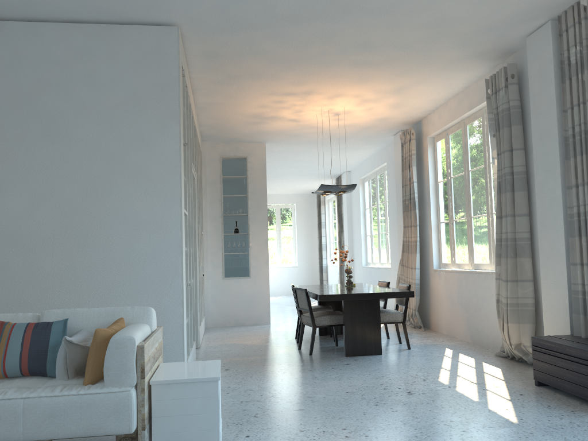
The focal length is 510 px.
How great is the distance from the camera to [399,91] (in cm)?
649

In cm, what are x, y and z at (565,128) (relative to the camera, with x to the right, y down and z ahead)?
(239, -86, 448)

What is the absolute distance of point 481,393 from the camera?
412 cm

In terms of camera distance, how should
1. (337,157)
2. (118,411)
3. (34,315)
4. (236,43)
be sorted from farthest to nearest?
1. (337,157)
2. (236,43)
3. (34,315)
4. (118,411)

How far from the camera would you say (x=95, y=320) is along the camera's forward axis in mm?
3245

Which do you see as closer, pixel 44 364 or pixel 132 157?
pixel 44 364

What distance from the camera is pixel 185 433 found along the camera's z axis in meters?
2.79

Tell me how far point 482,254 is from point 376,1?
3500 millimetres

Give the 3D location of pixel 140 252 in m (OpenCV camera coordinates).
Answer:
(-1.30, 0.21, 4.30)

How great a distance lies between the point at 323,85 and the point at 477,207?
247 centimetres

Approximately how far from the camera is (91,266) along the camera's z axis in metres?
4.24

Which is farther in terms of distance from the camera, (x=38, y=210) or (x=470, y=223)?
(x=470, y=223)

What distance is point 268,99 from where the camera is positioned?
6681 mm

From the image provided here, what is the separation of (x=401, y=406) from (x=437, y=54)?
11.7 feet

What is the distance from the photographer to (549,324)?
470 cm

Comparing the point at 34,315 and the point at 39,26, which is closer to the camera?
the point at 34,315

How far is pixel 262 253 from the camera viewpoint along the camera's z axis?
9.02 meters

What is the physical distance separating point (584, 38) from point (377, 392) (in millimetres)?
3404

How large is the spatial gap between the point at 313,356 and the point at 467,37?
377 centimetres

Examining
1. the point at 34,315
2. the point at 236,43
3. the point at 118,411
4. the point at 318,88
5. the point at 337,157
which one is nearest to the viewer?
the point at 118,411

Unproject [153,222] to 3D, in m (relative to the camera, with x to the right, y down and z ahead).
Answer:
(-1.20, -0.04, 4.34)

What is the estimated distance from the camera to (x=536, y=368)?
4300mm

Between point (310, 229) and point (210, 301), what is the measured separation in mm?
7950
